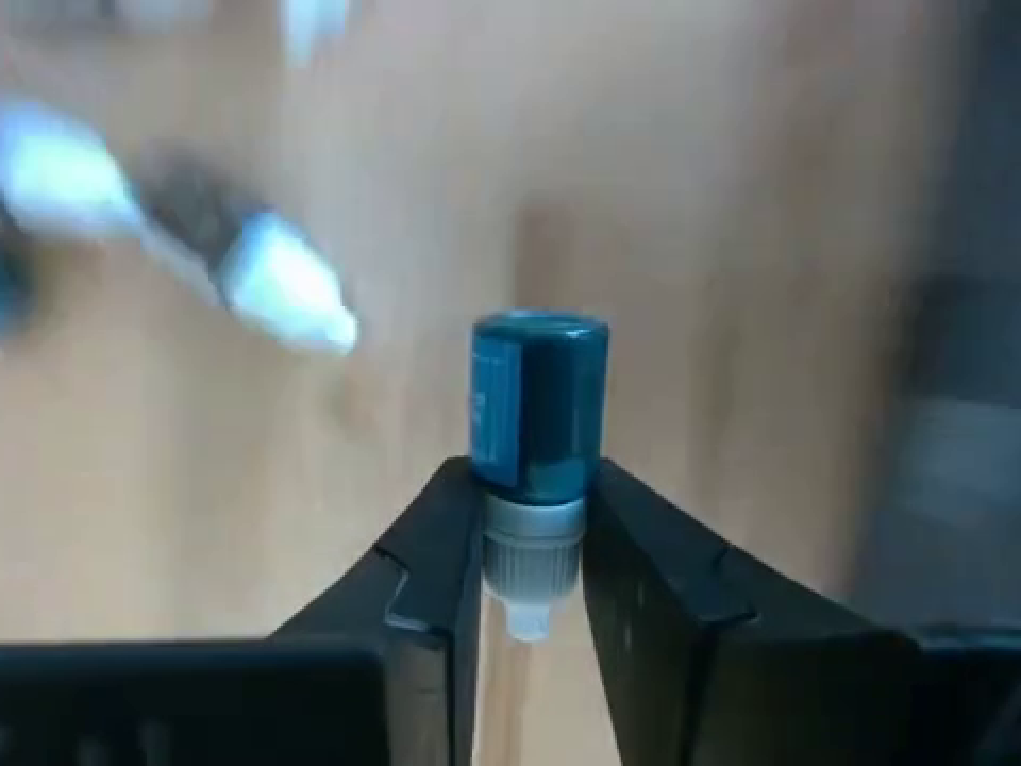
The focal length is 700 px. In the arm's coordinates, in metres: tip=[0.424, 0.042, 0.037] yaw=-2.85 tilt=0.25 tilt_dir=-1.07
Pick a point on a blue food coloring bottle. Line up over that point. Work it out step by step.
Blue food coloring bottle: pixel (539, 401)
Where the gripper would land: (544, 499)
Gap right in the image: about -0.002 m
Gap up in the image: about 0.018 m
Image right, in the arm's axes = (cos(yaw), sin(yaw)) = (cos(-2.85), sin(-2.85)) = (-0.958, -0.287)
Image up, in the arm's axes = (-sin(yaw), cos(yaw)) = (0.287, -0.958)
Move = gap right * image right + gap up * image up = -0.002 * (-0.958, -0.287) + 0.018 * (0.287, -0.958) = (0.007, -0.017) m
Goal = tip + move = (0.424, 0.042) + (0.007, -0.017) = (0.431, 0.025) m
Distance to move = sqrt(0.007^2 + (-0.017)^2) = 0.018 m
Lined up before the move (within 0.02 m)? 0.018 < 0.02, so yes
